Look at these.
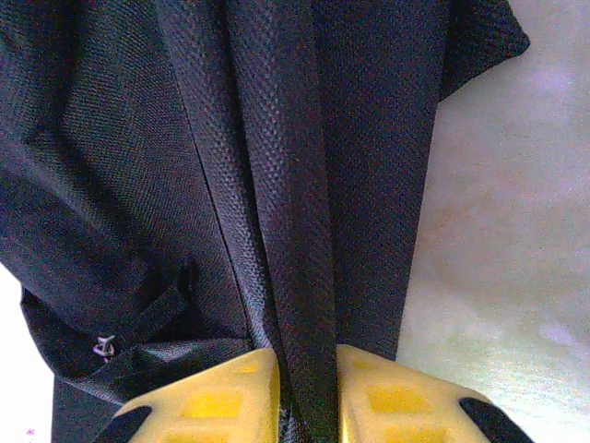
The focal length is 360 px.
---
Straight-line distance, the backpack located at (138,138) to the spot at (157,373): 86 millimetres.
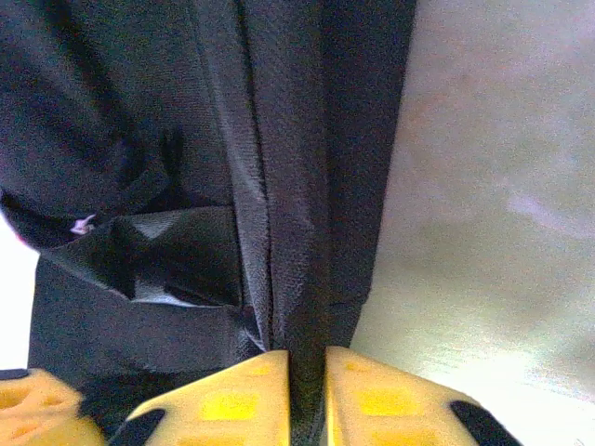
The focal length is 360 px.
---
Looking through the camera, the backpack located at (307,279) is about 88 millimetres away.
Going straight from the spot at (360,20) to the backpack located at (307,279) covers 70 millimetres.
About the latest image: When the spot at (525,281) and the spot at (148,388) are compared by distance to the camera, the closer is the spot at (525,281).
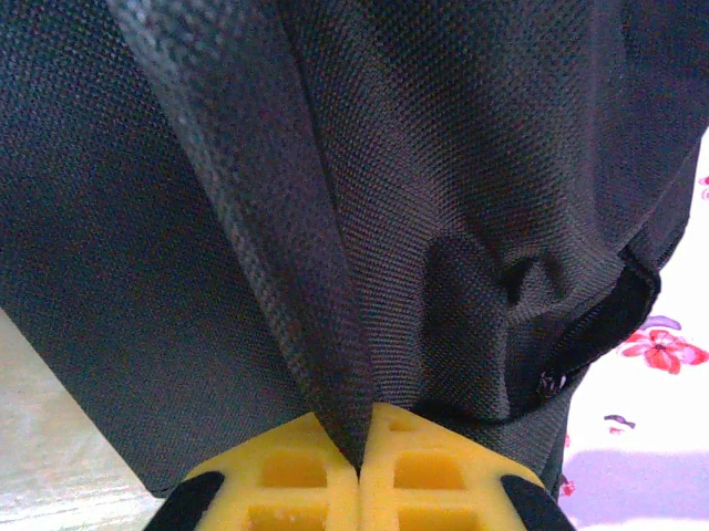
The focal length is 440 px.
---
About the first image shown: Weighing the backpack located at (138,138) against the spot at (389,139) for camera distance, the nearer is the spot at (389,139).
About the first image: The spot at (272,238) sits 74 millimetres from the camera.
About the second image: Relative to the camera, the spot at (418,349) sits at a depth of 118 millimetres.
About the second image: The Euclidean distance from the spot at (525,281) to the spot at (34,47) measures 177 millimetres.
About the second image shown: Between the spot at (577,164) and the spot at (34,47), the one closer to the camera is the spot at (577,164).
